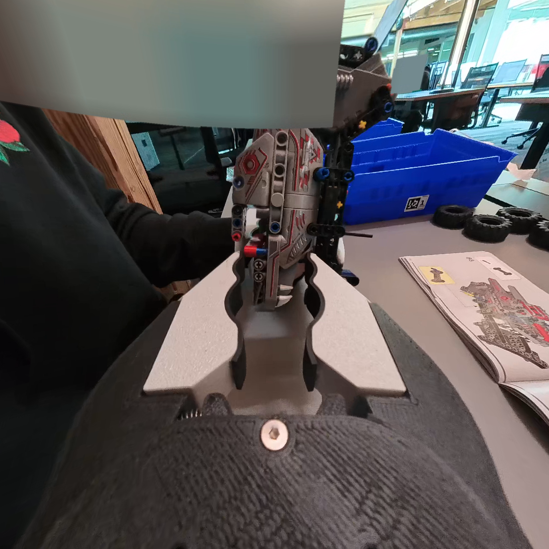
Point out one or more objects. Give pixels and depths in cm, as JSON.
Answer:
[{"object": "blue bin", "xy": [421, 175], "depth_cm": 39.5}, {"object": "grey table", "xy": [386, 300], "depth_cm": 29.0}, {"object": "open instruction booklet", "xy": [487, 309], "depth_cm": 25.8}]

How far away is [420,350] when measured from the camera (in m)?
0.073

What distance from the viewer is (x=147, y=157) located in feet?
9.783

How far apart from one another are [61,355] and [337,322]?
7.99 inches

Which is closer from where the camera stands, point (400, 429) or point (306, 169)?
point (400, 429)

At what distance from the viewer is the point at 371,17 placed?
14.588 feet

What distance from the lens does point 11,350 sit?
143 millimetres

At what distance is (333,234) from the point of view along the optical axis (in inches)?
5.65

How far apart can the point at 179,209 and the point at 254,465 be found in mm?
1652

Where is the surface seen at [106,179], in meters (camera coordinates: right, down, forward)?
(-0.513, -0.290, 0.703)

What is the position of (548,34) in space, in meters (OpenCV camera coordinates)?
(4.065, -3.560, 3.420)

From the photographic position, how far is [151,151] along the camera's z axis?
303.3 cm

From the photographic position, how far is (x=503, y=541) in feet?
0.129

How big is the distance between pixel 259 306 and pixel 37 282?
203mm

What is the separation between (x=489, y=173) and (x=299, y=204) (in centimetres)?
47.6

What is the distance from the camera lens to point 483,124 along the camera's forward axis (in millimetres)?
4120

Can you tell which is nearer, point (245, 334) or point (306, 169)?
point (306, 169)

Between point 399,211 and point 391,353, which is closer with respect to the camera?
point 391,353
